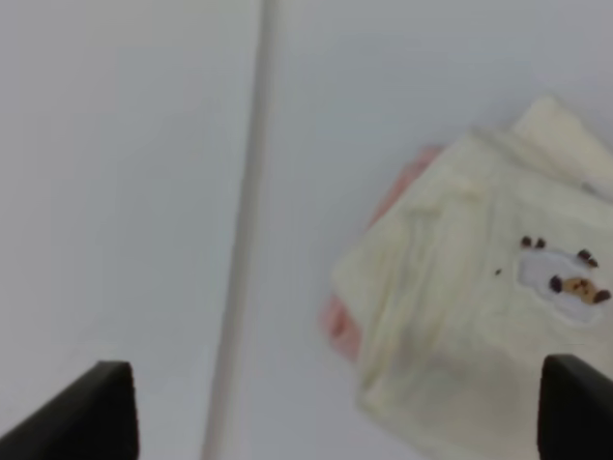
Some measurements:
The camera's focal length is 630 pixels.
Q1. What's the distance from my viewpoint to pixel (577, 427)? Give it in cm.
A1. approximately 10.2 centimetres

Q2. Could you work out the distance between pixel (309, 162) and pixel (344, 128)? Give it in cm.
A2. approximately 2.7 centimetres

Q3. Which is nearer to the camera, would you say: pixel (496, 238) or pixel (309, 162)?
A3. pixel (496, 238)

